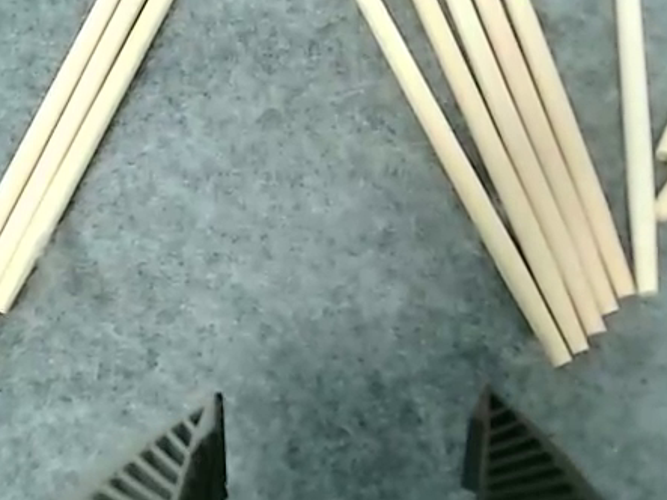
**In this picture, how far from the camera is the spot at pixel (50, 374) (millimetres)?**
I'd say 150 millimetres.

**Along the viewing direction, how far away is the spot at pixel (23, 42) (millimetres)?**
Roughly 173 millimetres from the viewpoint.

**Checking: how far is the spot at pixel (664, 286) from my camera right now (millimetres)?**
I'd estimate 158 millimetres.

**Is the spot at pixel (437, 380) nearer than 80 millimetres to the camera or not?**
no

**Give the depth of the spot at pixel (664, 182) relative to the camera. I need it in millimetres.**
I'd estimate 166 millimetres.

**From the camera, how far is the spot at pixel (610, 152) (millimetres)?**
Roughly 167 millimetres from the viewpoint.

